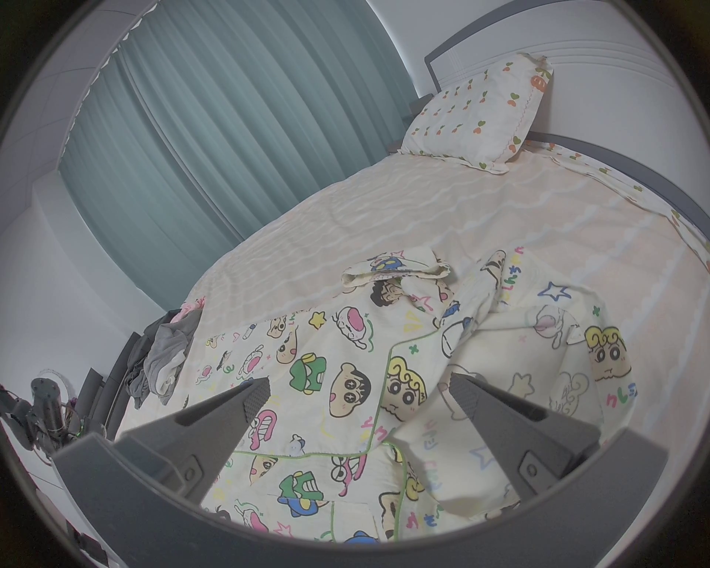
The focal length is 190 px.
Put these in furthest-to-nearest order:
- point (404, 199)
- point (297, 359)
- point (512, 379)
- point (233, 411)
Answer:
point (404, 199) > point (297, 359) > point (512, 379) > point (233, 411)

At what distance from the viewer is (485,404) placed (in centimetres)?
6.0

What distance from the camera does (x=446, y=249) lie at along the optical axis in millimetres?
239

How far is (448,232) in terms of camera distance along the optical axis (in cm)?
26.3

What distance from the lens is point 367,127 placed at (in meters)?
1.077

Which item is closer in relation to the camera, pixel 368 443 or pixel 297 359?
pixel 368 443

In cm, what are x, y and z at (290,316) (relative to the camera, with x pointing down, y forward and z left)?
(5.1, 29.3, 10.1)

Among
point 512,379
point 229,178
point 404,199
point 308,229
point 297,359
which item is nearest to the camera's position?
point 512,379

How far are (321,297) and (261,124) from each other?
1379 millimetres

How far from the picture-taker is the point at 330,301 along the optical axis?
0.257 m

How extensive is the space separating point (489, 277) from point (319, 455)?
208mm

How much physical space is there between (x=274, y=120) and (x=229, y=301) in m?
1.221

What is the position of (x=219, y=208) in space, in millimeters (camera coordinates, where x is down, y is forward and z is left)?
(-592, 1237, 1055)

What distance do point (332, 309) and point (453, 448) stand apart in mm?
191

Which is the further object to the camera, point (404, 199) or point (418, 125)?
point (418, 125)

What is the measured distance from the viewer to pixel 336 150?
114.3 centimetres

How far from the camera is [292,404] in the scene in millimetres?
183

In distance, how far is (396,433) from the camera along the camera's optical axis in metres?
0.123

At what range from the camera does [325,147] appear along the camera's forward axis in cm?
112.2

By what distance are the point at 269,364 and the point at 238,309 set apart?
27.2 cm

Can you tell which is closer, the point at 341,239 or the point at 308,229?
the point at 341,239

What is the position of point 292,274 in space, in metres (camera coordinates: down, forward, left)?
(-0.023, 0.415, 0.139)

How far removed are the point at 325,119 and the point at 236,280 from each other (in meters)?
1.153
